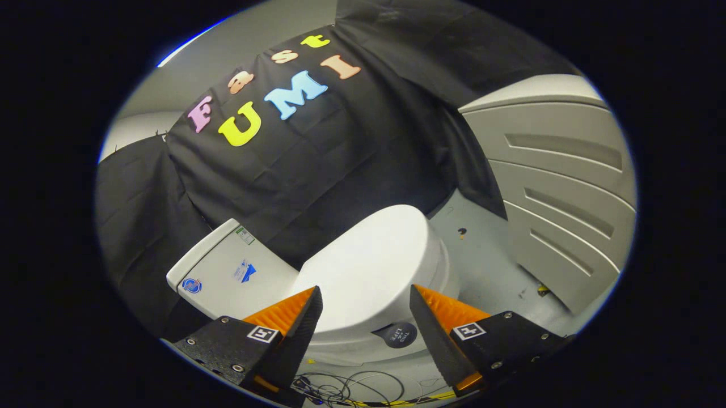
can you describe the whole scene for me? a white toilet with its lid down sits in front of a black cloth backdrop, which has colourful letters spelling "fast umi" on it. a pale grey unit with long recessed slots stands on the right, and some cables lie on the floor near the bottom. two black and orange gripper fingers reach in from the lower edge of the round fisheye view.
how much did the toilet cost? i can't tell the toilet's price from a photo.
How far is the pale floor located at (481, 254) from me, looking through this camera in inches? 26.4
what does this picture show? it's a fisheye view from a gripper with black and orange fingers facing a white toilet, with a black cloth and colourful letters behind it.
